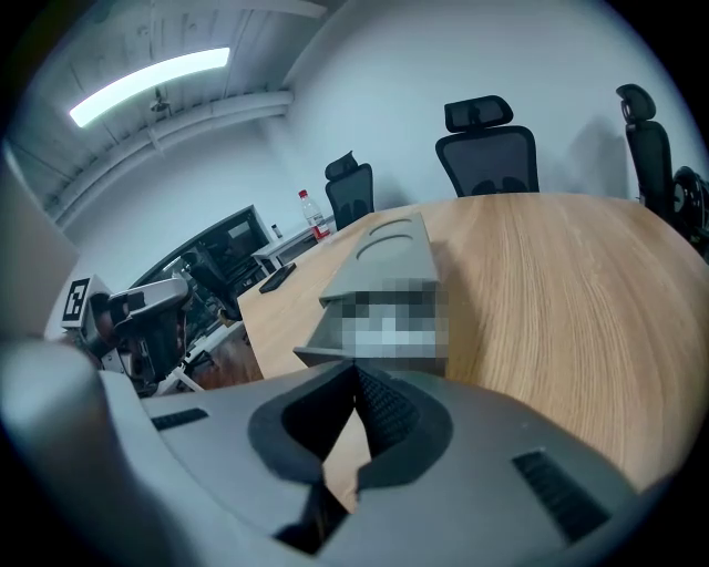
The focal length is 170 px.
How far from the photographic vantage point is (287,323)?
0.288m

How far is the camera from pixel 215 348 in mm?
1833

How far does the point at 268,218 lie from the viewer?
7.240 ft

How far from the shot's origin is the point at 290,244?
1569 millimetres

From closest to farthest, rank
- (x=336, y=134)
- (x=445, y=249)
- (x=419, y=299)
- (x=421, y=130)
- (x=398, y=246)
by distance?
(x=419, y=299) < (x=398, y=246) < (x=445, y=249) < (x=421, y=130) < (x=336, y=134)

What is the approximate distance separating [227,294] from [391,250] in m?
1.705

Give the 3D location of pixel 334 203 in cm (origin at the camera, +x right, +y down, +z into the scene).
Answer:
(-18.6, -70.7, 145.6)

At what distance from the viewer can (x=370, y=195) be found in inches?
47.56

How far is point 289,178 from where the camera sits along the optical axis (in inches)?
89.62

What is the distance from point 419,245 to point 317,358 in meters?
0.164

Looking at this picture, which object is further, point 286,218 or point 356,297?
point 286,218

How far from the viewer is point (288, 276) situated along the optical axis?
521 mm

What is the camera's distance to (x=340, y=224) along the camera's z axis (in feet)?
4.902

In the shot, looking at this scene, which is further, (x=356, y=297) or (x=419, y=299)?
(x=356, y=297)

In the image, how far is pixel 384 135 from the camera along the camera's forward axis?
48.02 inches

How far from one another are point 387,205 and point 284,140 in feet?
5.995

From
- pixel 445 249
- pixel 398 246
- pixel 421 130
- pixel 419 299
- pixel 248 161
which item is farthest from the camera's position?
pixel 248 161

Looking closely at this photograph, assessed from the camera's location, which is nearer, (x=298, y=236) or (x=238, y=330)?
(x=298, y=236)

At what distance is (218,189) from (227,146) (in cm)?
65.8

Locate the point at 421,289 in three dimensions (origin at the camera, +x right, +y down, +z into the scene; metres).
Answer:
(0.054, 0.008, 0.128)

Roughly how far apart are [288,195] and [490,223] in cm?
264.3

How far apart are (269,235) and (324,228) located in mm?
2010

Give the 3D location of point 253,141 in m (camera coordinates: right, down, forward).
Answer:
(-1.472, -2.026, 1.799)
